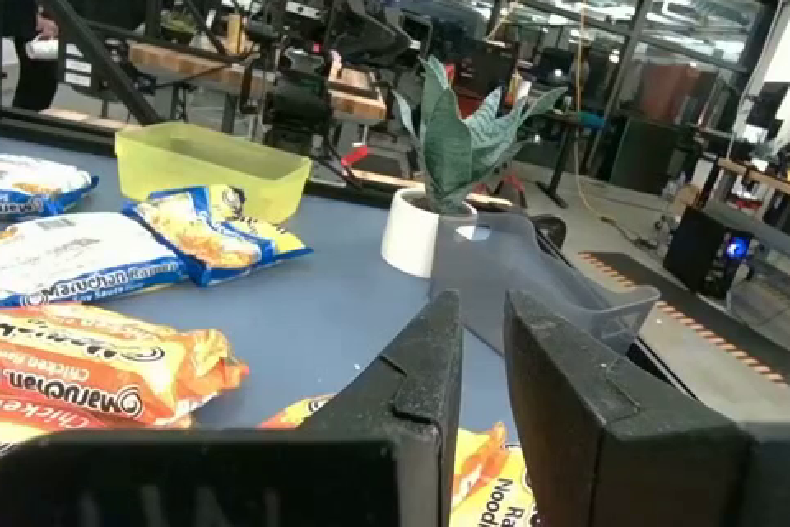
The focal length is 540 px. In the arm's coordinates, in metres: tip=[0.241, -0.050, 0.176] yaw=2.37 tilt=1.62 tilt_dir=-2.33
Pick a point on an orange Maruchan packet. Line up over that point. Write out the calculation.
Orange Maruchan packet: at (74, 356)
Going straight down, the gripper lands: below the picture
Error right in the picture ≈ -0.159 m
Error up in the picture ≈ 0.129 m
Picture right, in the arm's axes = (cos(yaw), sin(yaw)) = (cos(2.37), sin(2.37)) = (-0.717, 0.697)
Picture up, in the arm's axes = (-sin(yaw), cos(yaw)) = (-0.697, -0.717)
Move = error right × picture right + error up × picture up = -0.159 × (-0.717, 0.697) + 0.129 × (-0.697, -0.717) = (0.024, -0.203) m
Target = tip + move = (0.241, -0.050) + (0.024, -0.203) = (0.265, -0.253) m
Length of the move = √(0.024² + (-0.203)²) = 0.204 m
Lined up already (within 0.02 m)? 0.204 ≥ 0.02, so no
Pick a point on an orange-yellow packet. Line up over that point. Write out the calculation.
Orange-yellow packet: at (491, 496)
Going straight down, the gripper lands: below the picture
Error right in the picture ≈ 0.052 m
Error up in the picture ≈ 0.109 m
Picture right, in the arm's axes = (cos(yaw), sin(yaw)) = (cos(2.37), sin(2.37)) = (-0.717, 0.697)
Picture up, in the arm's axes = (-sin(yaw), cos(yaw)) = (-0.697, -0.717)
Move = error right × picture right + error up × picture up = 0.052 × (-0.717, 0.697) + 0.109 × (-0.697, -0.717) = (-0.113, -0.042) m
Target = tip + move = (0.241, -0.050) + (-0.113, -0.042) = (0.128, -0.092) m
Length of the move = √((-0.113)² + (-0.042)²) = 0.121 m
Lined up already (within 0.02 m)? 0.121 ≥ 0.02, so no
